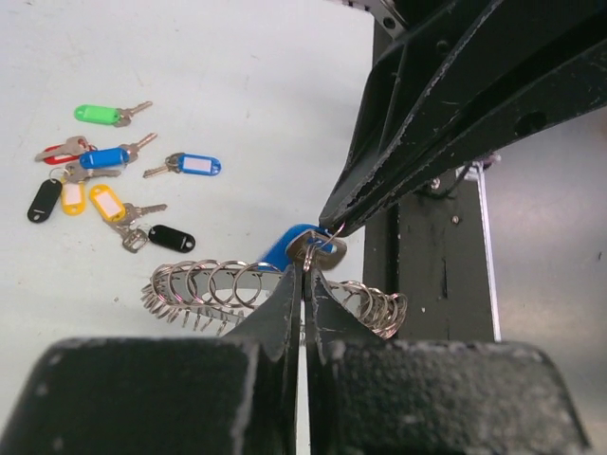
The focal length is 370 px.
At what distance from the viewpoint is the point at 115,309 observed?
1.151ft

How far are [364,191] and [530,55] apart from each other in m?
0.06

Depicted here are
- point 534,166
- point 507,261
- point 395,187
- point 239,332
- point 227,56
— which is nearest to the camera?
point 239,332

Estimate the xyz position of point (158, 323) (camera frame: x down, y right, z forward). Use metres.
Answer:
(0.090, -0.142, 0.354)

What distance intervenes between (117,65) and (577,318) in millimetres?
654

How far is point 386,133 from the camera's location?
0.454ft

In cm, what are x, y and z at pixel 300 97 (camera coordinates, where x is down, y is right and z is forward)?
(-18.1, -0.9, 50.4)

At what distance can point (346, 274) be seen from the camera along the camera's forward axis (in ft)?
1.36

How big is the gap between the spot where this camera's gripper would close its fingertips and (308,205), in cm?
29.4

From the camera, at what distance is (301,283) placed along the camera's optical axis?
124mm

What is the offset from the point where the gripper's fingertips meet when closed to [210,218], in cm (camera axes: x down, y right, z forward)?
(-3.1, -10.4, 25.8)

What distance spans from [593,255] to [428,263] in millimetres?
253

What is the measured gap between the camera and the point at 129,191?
1.310ft

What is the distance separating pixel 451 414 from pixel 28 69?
565 mm

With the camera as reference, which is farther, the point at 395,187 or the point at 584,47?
the point at 395,187

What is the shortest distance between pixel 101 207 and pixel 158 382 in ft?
1.33

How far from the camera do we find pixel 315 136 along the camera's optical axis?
0.48 m

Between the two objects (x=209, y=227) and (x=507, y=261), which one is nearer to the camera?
(x=209, y=227)

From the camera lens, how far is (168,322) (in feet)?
1.17

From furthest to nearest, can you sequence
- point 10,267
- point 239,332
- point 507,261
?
point 507,261 → point 10,267 → point 239,332

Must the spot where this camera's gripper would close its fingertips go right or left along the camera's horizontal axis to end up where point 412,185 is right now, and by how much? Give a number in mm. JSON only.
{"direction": "right", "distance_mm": 40}

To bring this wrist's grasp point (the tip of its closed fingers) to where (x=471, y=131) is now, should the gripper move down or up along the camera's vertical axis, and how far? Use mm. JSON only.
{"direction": "up", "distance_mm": 50}

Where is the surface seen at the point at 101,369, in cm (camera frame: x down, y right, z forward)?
(1.3, -1.9, 3.3)

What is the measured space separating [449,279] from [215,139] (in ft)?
1.06

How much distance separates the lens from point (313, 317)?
0.09 m

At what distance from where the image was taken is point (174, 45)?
0.49 m

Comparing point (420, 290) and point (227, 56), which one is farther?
point (227, 56)
